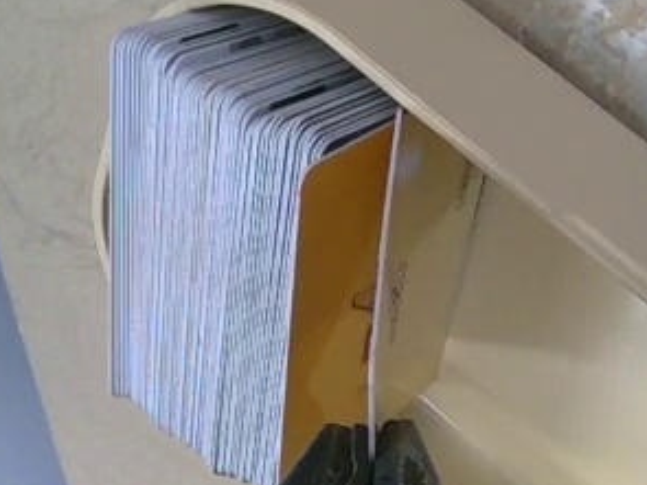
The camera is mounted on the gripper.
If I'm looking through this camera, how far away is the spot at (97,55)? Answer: Roughly 0.253 m from the viewpoint.
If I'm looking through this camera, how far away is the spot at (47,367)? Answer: Roughly 0.348 m from the viewpoint.
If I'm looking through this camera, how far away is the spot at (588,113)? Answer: Roughly 0.161 m from the viewpoint.
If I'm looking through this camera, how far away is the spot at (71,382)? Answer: Roughly 0.342 m from the viewpoint.
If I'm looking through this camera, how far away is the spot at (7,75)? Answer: Roughly 0.283 m from the viewpoint.
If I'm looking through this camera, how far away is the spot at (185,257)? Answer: Roughly 0.171 m from the viewpoint.
